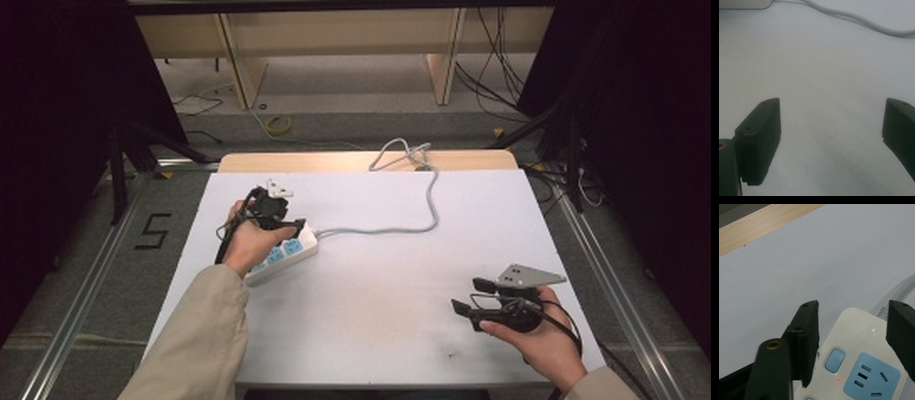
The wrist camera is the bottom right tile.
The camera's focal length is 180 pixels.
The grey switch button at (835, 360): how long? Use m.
around 0.018 metres

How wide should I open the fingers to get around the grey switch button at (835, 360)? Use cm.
around 1.1 centimetres

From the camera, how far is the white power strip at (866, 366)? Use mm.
around 140 millimetres

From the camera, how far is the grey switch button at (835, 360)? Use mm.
around 143 millimetres

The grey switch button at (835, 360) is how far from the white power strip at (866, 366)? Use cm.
around 2.5 centimetres

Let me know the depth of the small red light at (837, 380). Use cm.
around 13.7 centimetres

